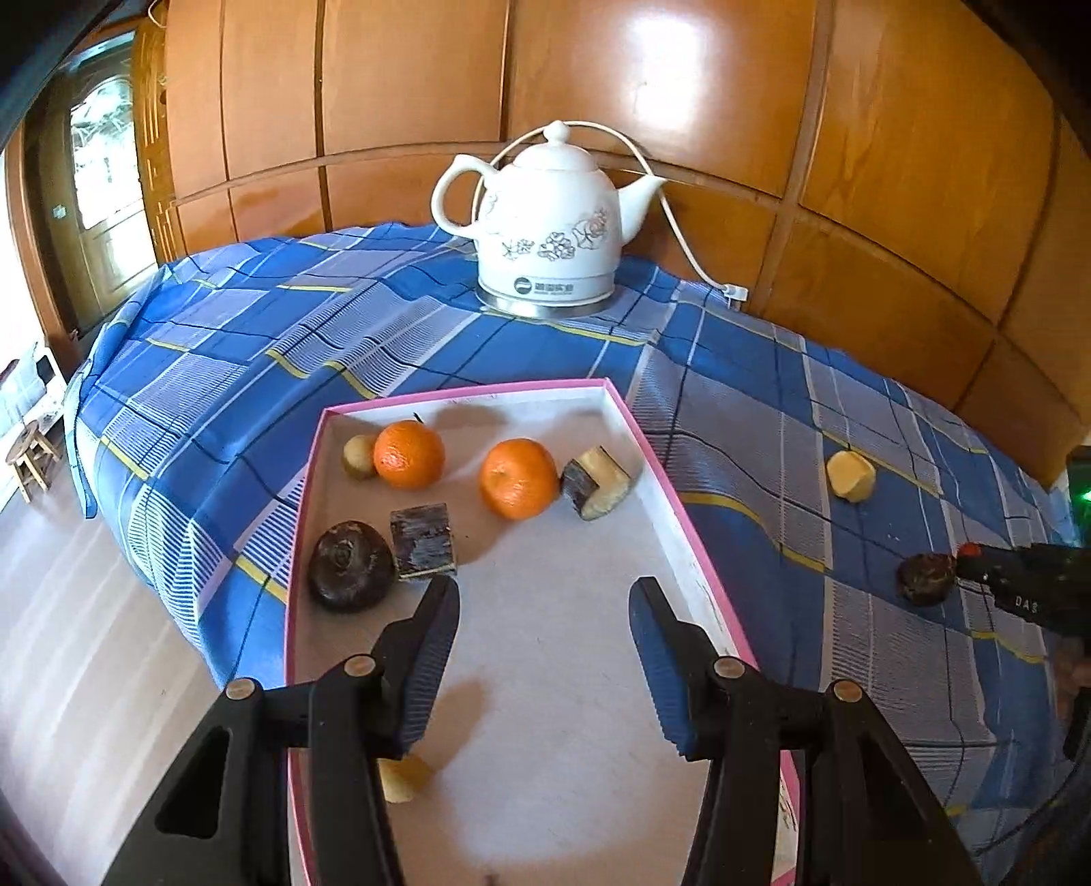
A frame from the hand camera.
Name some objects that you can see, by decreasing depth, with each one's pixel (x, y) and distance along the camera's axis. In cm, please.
- white ceramic electric kettle: [551, 229]; 32.9 cm
- yellow potato piece: [852, 478]; 25.2 cm
- small brown potato: [357, 459]; 22.1 cm
- eggplant chunk: [592, 481]; 20.8 cm
- eggplant chunk: [421, 536]; 17.5 cm
- dark purple round vegetable: [351, 566]; 17.3 cm
- white tray: [551, 758]; 14.5 cm
- yellow potato piece: [401, 780]; 11.7 cm

